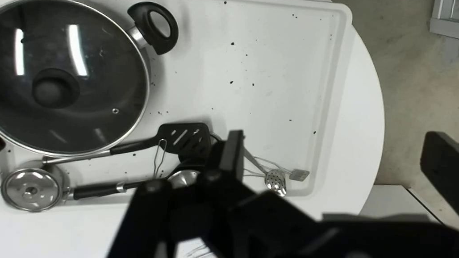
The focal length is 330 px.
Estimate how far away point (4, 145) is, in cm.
58.4
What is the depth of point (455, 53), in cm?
150.3
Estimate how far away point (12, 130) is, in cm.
52.4
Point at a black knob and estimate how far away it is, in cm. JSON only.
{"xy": [54, 85], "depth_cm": 54.4}
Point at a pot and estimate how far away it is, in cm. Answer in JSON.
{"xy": [68, 73], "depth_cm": 56.2}
